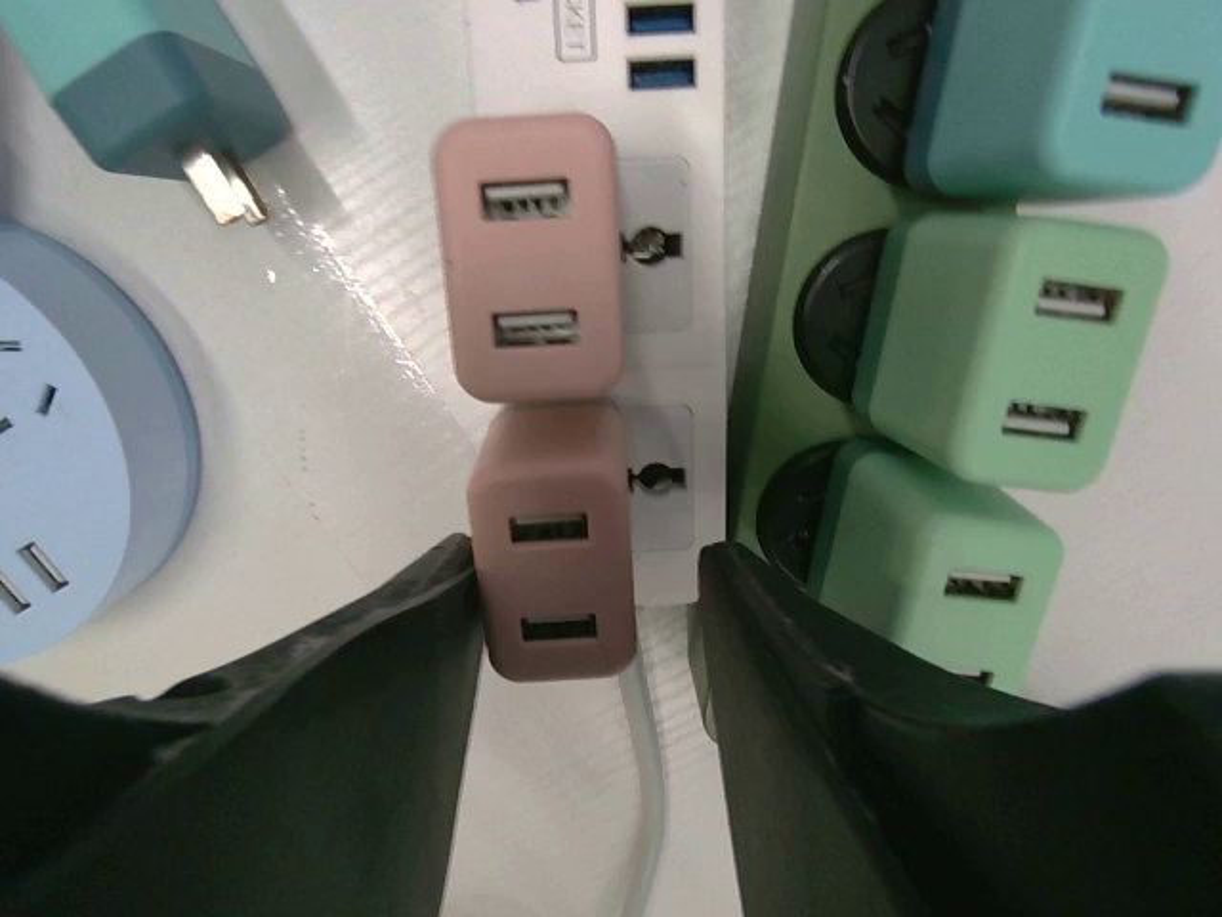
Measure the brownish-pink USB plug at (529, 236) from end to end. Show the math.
Physical span ≈ 3.9 cm
Opposite edges: (522, 116), (540, 400)
Apparent span = √((540 - 522)² + (400 - 116)²) = 285 px
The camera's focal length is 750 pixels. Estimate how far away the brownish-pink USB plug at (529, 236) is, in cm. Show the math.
Distance = focal length · physical span / apparent span = 750 · 3.9 / 285 = 10.3 cm
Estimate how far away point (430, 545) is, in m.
0.203
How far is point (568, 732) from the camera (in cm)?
22.2
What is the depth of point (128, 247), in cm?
17.8
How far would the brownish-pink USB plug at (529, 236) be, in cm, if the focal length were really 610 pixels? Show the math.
Distance = focal length · physical span / apparent span = 610 · 3.9 / 285 = 8.3 cm
